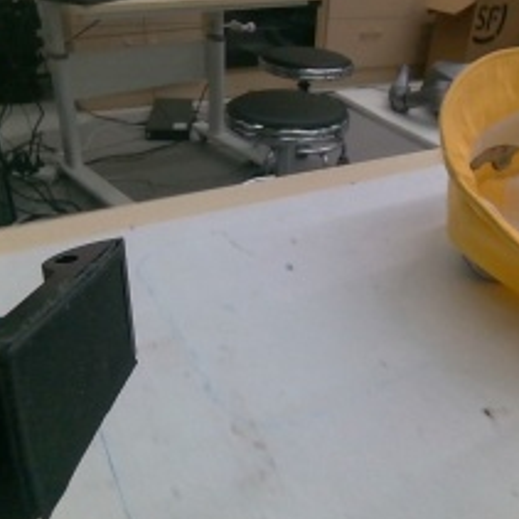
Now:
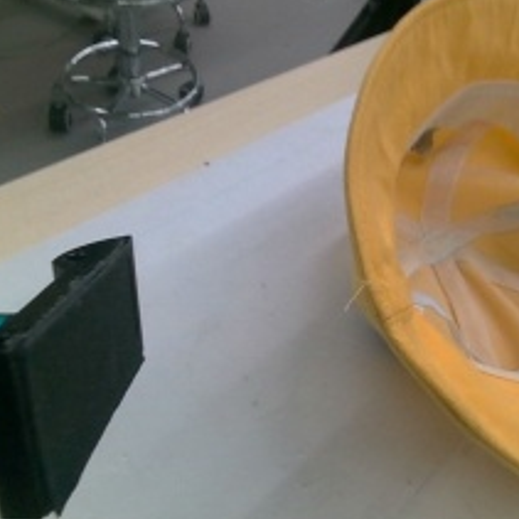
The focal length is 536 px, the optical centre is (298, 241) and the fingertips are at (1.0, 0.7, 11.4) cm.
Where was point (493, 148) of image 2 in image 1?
out of view
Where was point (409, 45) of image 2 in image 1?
[483, 72]
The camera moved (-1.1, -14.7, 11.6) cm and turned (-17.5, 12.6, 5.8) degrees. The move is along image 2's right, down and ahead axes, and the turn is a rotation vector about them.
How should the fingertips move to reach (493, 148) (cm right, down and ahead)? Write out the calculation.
In image 1: out of view, so can't triangulate
Depth by eye ≈ 29.0 cm
Right of the camera = (x − centre x) × depth ÷ focal length = (493 − 298) × 29.0 ÷ 536 = 10.6 cm
Down from the camera = (y − centre y) × depth ÷ focal length = (148 − 241) × 29.0 ÷ 536 = -5.0 cm
From the fingertips = (right, down, depth) − fingertips = (10.6, -5.0, 29.0) − (1.0, 0.7, 11.4) = (9.6, -5.7, 17.6) cm
Between the fingers? no
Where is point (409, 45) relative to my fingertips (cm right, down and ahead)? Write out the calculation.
In image 1: (483, 72)
Lens distortion: small
Corrected for the turn = (483, 72) rotated by (17.5, -12.6, -5.8) degrees = (348, -134)
Parallax in y = -134 − 45 = -179 px
Pixels from centre = -134 − 241 = -375 px
Depth = (focal length × move down − pixels from centre × move ahead) ÷ parallax = (536 × (-14.7) − (-375) × 11.6) ÷ (-179) = (-7879.2 − (-4350)) ÷ (-179) = -3529.2 ÷ (-179) = 19.7 cm
Right of the camera = (x − centre x) × depth ÷ focal length = (409 − 298) × 19.7 ÷ 536 = 4.1 cm
Down from the camera = (y − centre y) × depth ÷ focal length = (45 − 241) × 19.7 ÷ 536 = -7.2 cm
From the fingertips = (right, down, depth) − fingertips = (4.1, -7.2, 19.7) − (1.0, 0.7, 11.4) = (3.1, -7.9, 8.3) cm
Between the fingers? no
